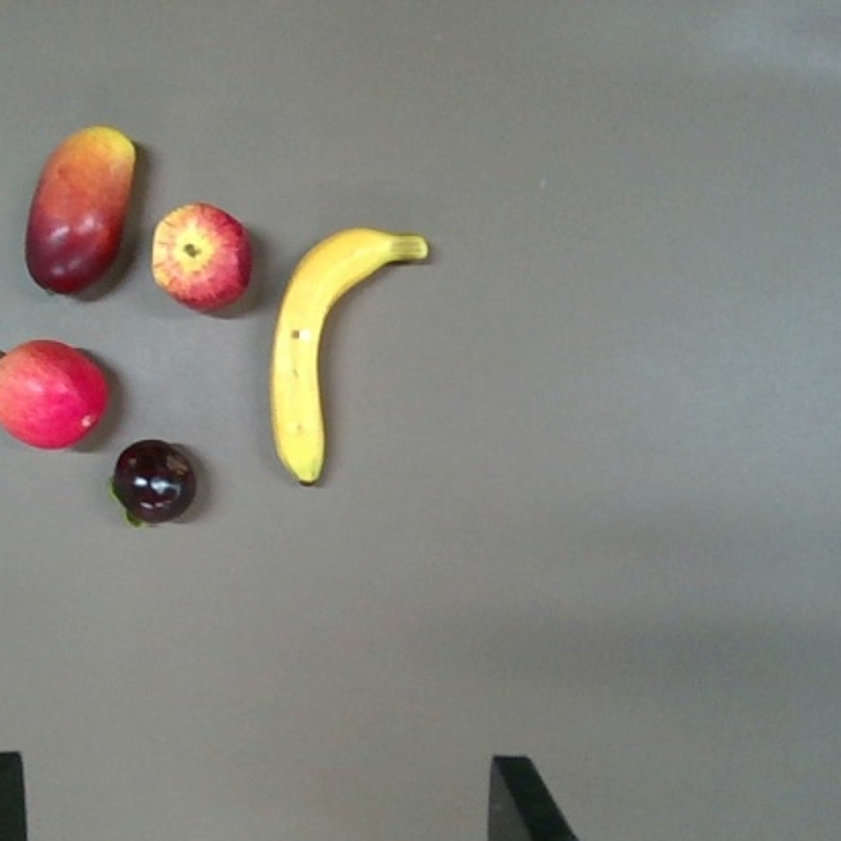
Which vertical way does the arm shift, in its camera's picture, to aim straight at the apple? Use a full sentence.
In my own camera frame, to point at the apple I have to go up.
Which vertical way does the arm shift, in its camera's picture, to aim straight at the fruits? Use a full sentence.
In my own camera frame, to point at the fruits I have to go up.
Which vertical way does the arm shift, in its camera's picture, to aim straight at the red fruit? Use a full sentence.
In my own camera frame, to point at the red fruit I have to go up.
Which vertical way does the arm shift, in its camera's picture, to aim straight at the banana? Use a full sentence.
In my own camera frame, to point at the banana I have to go up.
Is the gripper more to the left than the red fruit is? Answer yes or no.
no
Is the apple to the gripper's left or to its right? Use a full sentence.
Relative to my fingers, the apple is on my left.
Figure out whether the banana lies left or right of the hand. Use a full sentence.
Aligning the TCP with the banana requires a shift to the right.
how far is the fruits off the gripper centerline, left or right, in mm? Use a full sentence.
The sideways correction needed to align the end effector with the fruits is 96 millimeters left.
